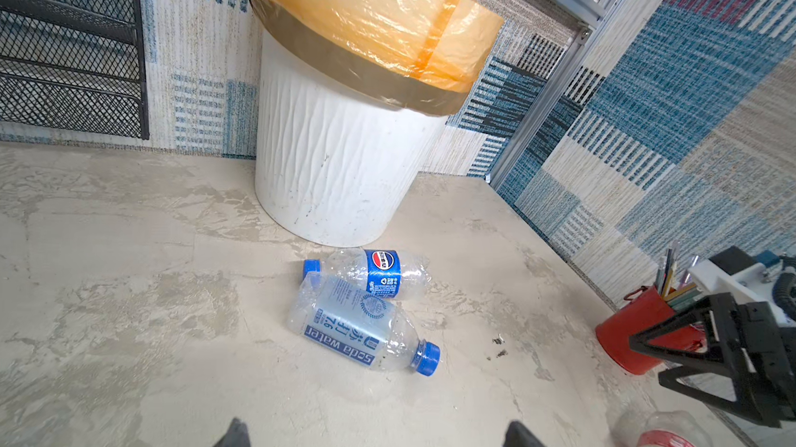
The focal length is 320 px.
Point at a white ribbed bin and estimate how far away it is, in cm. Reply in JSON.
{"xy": [342, 149], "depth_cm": 34.6}
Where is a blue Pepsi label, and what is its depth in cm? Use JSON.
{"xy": [383, 282], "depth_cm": 37.4}
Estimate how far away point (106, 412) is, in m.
0.236
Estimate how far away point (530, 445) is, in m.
0.080
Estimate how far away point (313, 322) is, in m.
0.313
